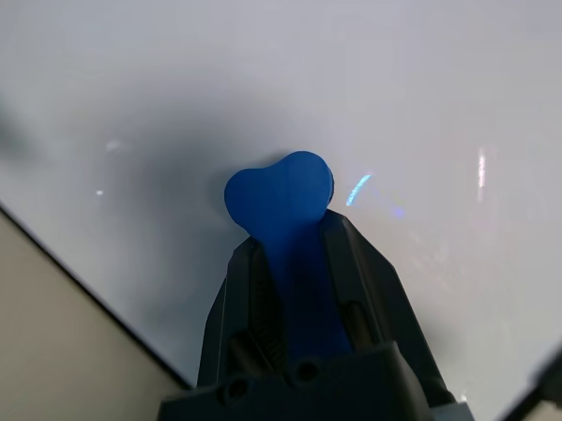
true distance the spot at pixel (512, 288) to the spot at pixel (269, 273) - 10.7 centimeters
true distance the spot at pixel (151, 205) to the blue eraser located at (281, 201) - 6.8 centimeters
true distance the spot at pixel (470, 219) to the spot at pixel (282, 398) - 11.5 centimeters
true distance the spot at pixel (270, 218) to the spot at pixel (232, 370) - 5.0 centimeters
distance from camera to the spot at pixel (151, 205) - 15.7 centimeters
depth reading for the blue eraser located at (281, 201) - 11.9 centimeters
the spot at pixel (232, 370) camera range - 8.3 centimeters
